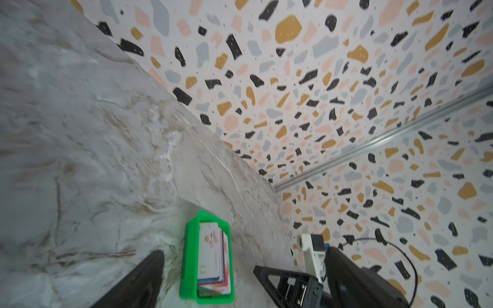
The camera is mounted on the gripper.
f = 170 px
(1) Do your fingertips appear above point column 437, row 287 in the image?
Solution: yes
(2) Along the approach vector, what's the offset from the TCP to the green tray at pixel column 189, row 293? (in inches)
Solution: 3.3 inches
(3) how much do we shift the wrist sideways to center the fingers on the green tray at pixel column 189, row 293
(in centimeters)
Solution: 7.7 centimeters left
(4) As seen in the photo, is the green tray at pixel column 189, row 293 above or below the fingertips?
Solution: below
